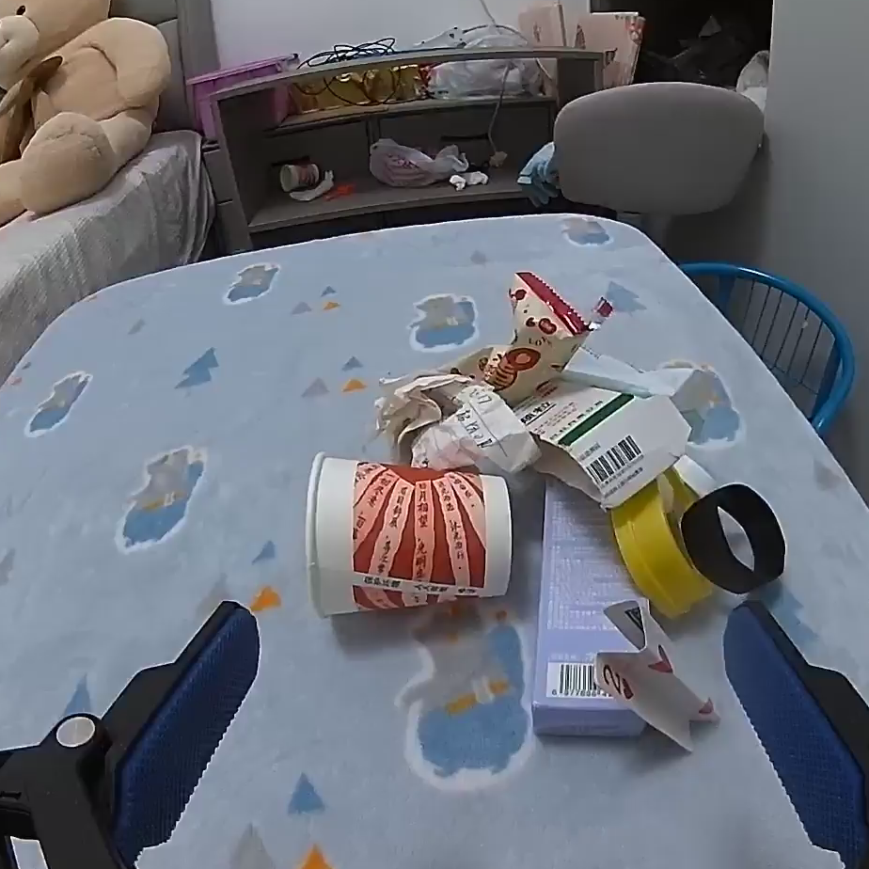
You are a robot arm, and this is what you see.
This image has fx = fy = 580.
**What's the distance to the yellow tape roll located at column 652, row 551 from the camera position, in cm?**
21.1 centimeters

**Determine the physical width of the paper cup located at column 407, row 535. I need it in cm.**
7.9 centimeters

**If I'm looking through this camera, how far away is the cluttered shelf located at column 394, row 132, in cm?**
128.2 centimeters

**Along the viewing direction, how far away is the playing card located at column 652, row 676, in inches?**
6.6 inches

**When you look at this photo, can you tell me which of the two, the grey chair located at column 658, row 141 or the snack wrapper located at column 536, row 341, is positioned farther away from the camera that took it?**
the grey chair

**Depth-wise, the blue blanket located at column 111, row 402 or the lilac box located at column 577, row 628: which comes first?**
the lilac box

